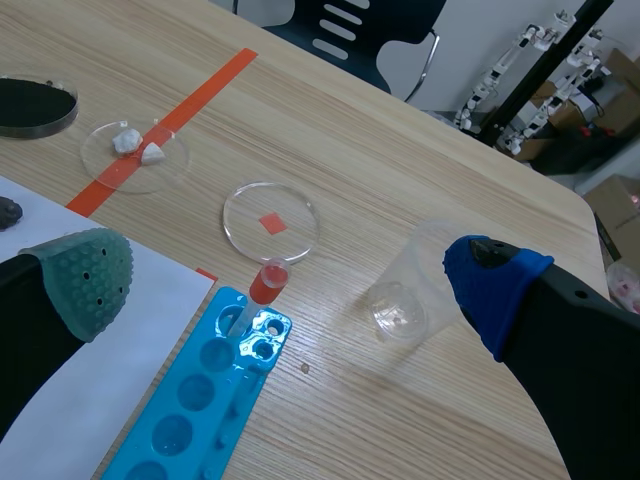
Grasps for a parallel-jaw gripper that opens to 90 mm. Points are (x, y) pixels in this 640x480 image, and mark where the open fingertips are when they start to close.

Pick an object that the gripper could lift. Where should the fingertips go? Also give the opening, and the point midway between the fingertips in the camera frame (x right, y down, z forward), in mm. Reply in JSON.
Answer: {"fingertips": [[137, 175], [163, 141]], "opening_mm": 50, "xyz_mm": [-161, -74, 357]}

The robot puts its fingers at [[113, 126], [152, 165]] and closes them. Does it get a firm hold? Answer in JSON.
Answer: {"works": false, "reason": "blocked"}

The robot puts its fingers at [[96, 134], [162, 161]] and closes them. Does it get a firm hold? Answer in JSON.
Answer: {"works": false, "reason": "blocked"}

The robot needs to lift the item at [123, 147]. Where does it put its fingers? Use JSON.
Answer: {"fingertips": [[100, 159], [154, 136]]}

